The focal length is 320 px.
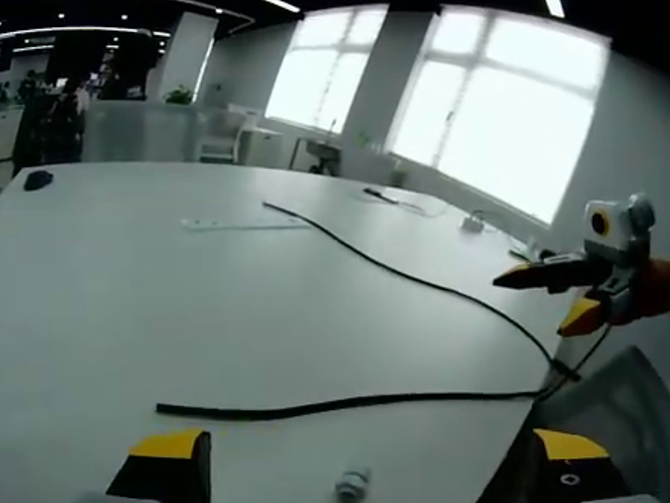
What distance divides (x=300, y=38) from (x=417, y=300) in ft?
17.073

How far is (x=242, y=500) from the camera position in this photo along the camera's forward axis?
16.7 centimetres

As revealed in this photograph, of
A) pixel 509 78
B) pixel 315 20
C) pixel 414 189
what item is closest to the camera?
pixel 509 78

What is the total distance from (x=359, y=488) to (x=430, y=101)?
10.795ft

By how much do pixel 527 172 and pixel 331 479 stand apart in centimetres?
265.4

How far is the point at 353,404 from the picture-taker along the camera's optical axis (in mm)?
287

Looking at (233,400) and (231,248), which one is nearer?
(233,400)

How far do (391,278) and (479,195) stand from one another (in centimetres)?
228.9

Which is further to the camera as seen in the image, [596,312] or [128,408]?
[596,312]

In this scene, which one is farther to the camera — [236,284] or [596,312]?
[236,284]

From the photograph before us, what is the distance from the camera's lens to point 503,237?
5.549 feet

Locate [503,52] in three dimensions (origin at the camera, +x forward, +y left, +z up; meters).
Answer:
(2.216, -1.438, 1.877)

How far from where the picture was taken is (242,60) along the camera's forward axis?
5.411 metres

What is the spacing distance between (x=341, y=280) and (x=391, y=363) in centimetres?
20.3

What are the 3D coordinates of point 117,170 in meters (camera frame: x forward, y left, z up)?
(0.791, 0.657, 0.263)

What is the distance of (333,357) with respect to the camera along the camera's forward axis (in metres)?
0.348

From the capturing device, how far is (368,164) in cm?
202.8

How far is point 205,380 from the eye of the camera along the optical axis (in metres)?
0.263

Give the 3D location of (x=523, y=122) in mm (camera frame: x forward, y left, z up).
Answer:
(2183, -1507, 1129)

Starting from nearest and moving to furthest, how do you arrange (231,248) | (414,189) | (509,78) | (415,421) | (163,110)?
1. (415,421)
2. (231,248)
3. (163,110)
4. (509,78)
5. (414,189)

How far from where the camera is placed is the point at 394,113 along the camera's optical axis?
3.111 m

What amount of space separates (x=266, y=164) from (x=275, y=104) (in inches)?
61.03

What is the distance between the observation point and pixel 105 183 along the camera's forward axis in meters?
0.667
